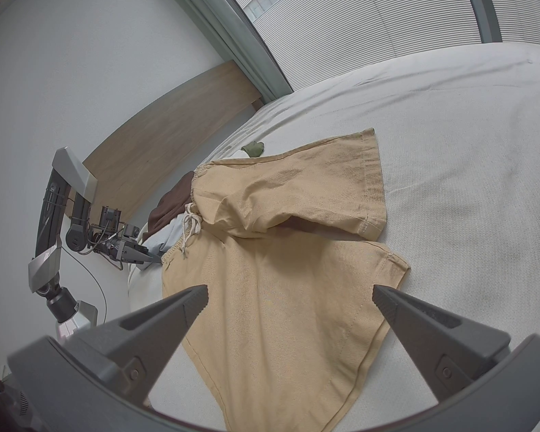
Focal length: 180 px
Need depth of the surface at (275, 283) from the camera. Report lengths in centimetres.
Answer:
20.4 centimetres from the camera.
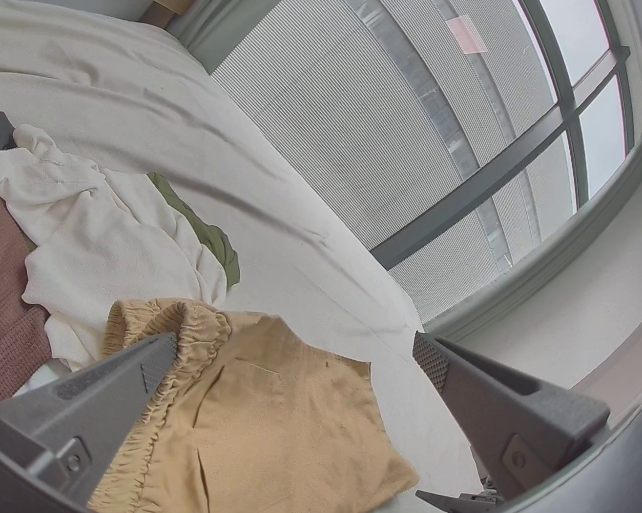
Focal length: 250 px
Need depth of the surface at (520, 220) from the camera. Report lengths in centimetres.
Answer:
142.0 centimetres from the camera.
